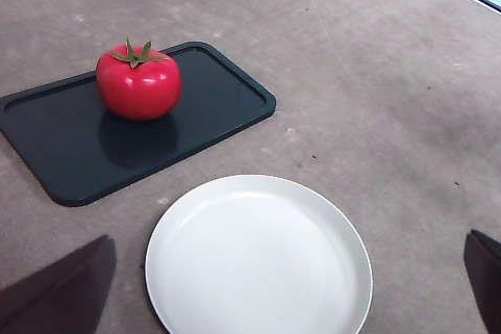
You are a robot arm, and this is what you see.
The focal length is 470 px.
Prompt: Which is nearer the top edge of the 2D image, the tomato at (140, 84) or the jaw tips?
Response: the tomato at (140, 84)

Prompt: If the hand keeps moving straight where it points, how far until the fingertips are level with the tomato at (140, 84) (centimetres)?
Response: approximately 34.8 centimetres

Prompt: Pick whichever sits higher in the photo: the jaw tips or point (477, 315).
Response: the jaw tips

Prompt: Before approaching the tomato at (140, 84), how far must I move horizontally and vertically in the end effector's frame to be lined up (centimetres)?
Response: 15.1 centimetres to the left, 4.8 centimetres down

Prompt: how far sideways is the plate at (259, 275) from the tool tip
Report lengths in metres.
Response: 0.028 metres to the left

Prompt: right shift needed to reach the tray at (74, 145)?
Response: no

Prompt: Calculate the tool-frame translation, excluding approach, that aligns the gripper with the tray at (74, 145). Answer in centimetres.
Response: 21.3 centimetres to the left, 10.2 centimetres down

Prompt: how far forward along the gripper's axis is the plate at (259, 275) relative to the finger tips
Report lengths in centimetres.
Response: approximately 22.6 centimetres

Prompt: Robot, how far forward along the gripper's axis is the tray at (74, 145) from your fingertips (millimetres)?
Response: approximately 324 millimetres

